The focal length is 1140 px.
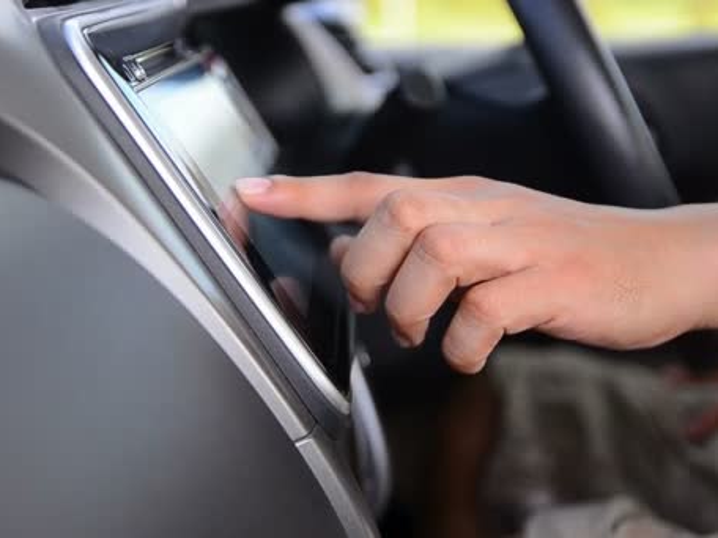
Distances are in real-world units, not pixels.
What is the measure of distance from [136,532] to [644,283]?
0.23 meters

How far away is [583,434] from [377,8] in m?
0.72

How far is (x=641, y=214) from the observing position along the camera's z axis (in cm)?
51

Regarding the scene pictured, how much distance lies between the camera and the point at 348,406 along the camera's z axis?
1.53ft

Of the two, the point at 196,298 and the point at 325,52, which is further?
the point at 325,52

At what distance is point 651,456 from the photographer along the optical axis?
0.88 metres

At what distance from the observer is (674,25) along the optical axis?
1.45 m

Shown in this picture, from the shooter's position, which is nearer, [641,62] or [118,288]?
[118,288]

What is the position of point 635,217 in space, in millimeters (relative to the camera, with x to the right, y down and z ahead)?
(121, -22, 503)

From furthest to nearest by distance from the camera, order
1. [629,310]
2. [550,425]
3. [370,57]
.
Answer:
[370,57] → [550,425] → [629,310]

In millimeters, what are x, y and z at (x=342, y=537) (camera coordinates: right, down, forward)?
(-7, 107, 456)

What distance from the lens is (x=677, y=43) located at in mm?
1435

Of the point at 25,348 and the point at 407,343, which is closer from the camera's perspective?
the point at 25,348

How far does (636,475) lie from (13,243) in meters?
0.58

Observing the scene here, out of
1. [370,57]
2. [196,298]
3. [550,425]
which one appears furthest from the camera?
[370,57]

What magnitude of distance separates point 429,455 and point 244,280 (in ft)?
2.04

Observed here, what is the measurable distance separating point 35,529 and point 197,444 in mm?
73

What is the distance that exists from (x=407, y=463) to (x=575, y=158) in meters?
0.44

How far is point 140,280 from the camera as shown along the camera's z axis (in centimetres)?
41

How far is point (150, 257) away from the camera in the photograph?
40cm

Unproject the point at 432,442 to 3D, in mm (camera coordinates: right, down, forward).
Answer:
(65, 155, 1025)

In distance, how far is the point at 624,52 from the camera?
1410 mm

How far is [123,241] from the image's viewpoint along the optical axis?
40 cm
